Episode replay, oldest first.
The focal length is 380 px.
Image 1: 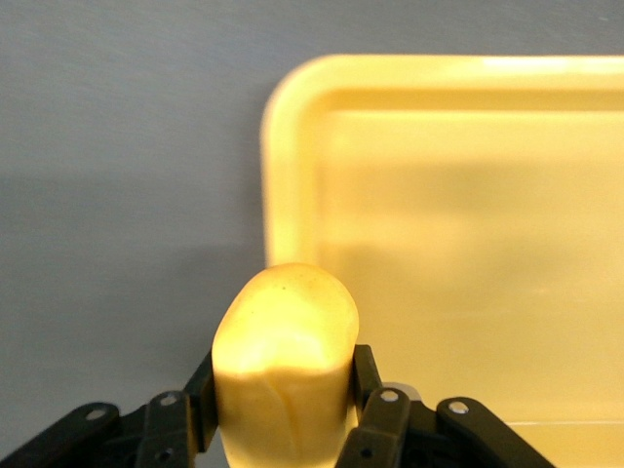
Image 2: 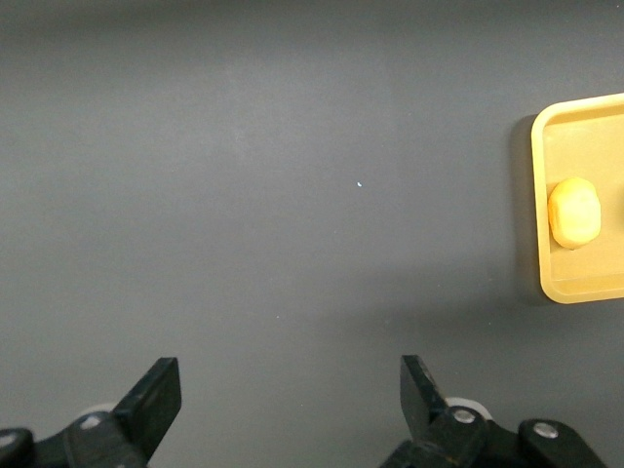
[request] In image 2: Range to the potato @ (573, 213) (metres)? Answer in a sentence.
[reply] That's 0.461 m.
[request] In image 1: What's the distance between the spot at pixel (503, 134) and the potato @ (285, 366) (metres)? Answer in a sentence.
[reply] It's about 0.165 m.
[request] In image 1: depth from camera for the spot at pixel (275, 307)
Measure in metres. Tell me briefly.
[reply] Somewhere near 0.131 m.
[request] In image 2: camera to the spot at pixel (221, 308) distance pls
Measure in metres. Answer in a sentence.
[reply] Its depth is about 0.558 m.
